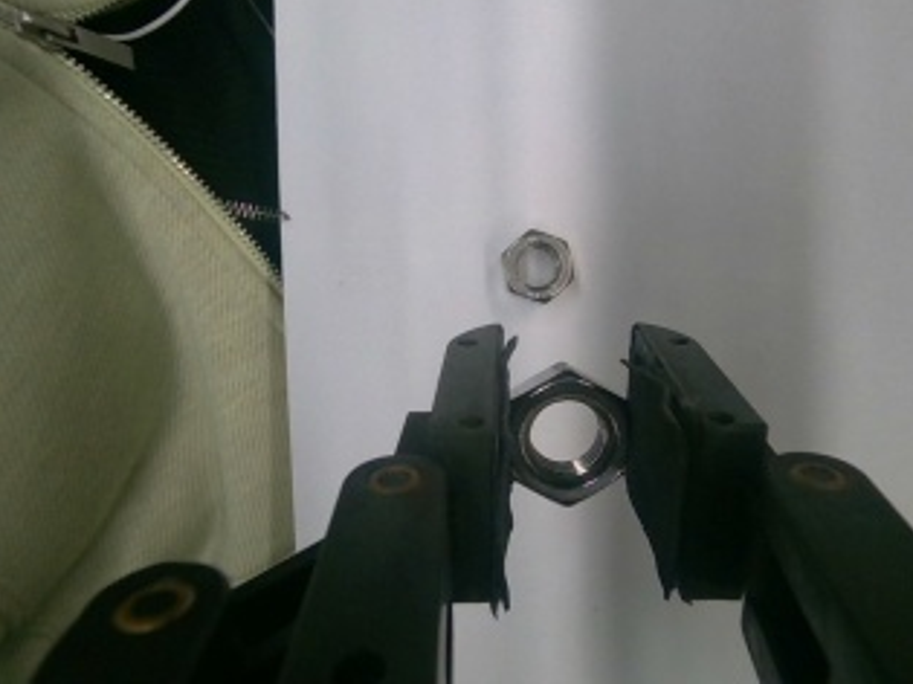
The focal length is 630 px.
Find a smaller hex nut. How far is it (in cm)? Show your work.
Pixel: (537, 262)
Edge pixels: (502, 266), (572, 266)
Apparent span = 572 - 502 = 70 px
Physical span ≈ 2.2 cm
Distance = focal length * physical span / apparent span = 630 * 2.2 / 70 = 19.8 cm
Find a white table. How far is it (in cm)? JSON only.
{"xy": [795, 175], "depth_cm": 20.9}
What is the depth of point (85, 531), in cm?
22.5
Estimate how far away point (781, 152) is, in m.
0.209
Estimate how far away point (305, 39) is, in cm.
20.0
